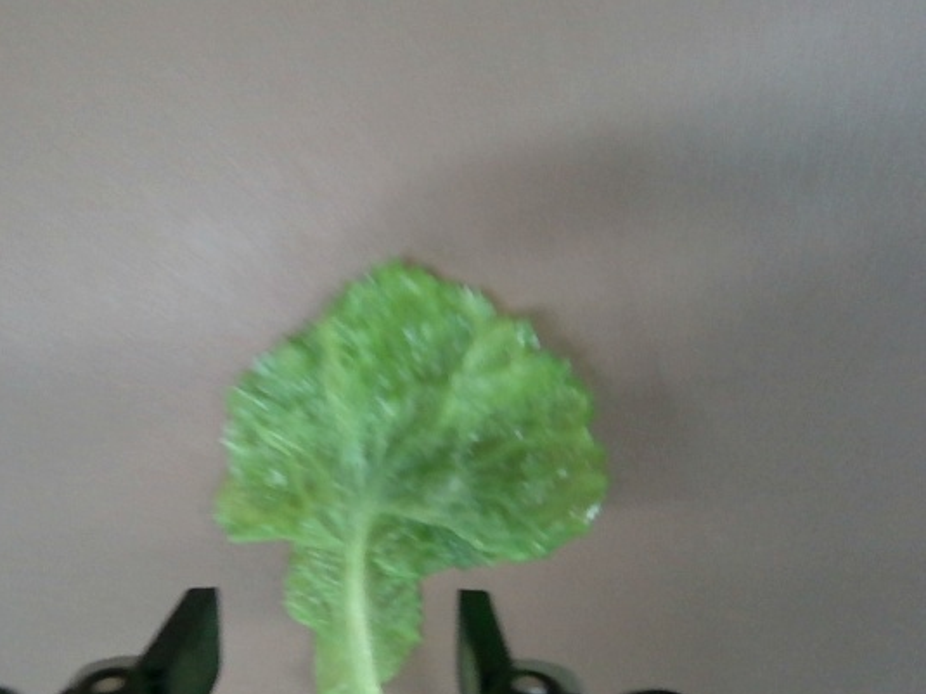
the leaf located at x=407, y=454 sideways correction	0.020 m right
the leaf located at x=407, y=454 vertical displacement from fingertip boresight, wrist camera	0.037 m up
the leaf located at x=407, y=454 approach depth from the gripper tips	0.059 m
